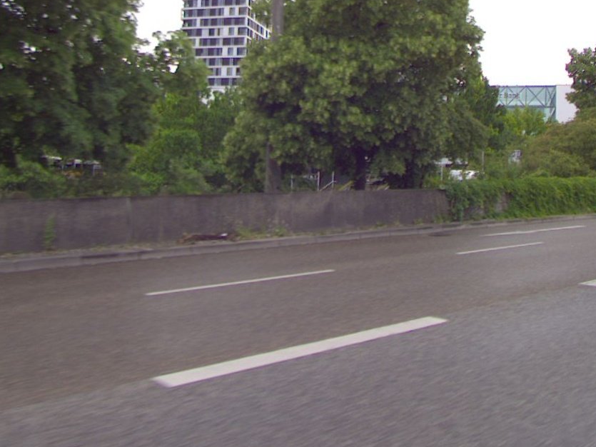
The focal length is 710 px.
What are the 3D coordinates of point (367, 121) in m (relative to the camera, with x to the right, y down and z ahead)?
(1.58, -2.24, 16.15)

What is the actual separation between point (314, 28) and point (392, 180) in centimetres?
551

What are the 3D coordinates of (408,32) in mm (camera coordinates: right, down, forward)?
(2636, -4354, 16573)

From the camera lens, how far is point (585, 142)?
29.3 metres

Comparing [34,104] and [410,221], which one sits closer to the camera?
[34,104]

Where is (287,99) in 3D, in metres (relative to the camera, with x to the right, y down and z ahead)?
(-0.26, -2.76, 16.18)

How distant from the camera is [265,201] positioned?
14.5 meters

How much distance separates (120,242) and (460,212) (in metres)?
9.80

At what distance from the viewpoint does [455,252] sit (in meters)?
12.0

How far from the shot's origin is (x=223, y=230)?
13684mm

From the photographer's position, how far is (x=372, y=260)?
10787 mm

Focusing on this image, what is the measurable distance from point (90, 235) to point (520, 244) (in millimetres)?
7686

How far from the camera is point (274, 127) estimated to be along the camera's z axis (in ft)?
52.9

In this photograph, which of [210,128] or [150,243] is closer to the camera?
[150,243]

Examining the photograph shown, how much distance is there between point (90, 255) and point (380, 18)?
34.6 ft

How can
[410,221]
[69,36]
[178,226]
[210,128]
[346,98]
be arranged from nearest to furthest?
[69,36] < [178,226] < [346,98] < [410,221] < [210,128]

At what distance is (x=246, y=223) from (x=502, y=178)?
983 cm

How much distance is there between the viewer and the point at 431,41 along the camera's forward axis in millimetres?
15879

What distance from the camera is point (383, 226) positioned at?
16.1 metres

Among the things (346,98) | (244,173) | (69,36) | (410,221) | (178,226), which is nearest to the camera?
(69,36)

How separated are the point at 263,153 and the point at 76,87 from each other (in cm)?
690

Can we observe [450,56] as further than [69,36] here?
Yes

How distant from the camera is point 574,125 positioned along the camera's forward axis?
99.3 feet
